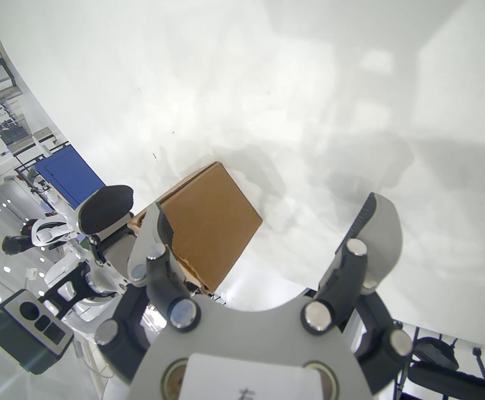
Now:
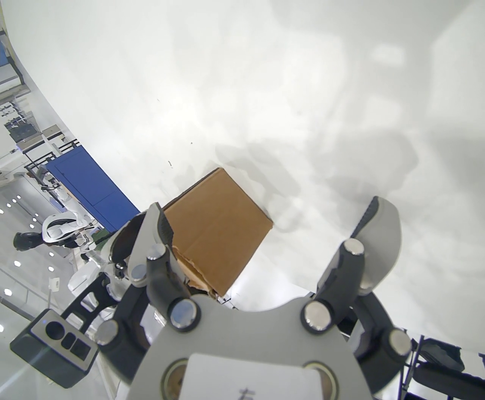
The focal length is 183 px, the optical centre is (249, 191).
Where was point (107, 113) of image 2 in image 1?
[91, 104]
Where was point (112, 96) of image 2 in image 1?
[95, 85]
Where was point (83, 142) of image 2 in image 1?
[71, 141]
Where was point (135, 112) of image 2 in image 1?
[117, 100]
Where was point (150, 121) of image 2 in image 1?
[133, 109]
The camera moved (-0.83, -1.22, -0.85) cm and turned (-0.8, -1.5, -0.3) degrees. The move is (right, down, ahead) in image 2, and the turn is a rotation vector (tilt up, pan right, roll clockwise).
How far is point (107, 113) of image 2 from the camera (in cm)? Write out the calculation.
Same point in image 1: (91, 104)
Lens distortion: too large to triangulate
Depth ≈ 24.5 cm
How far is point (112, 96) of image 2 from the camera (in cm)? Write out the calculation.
Same point in image 1: (95, 85)
Lens distortion: too large to triangulate
Depth ≈ 20.7 cm
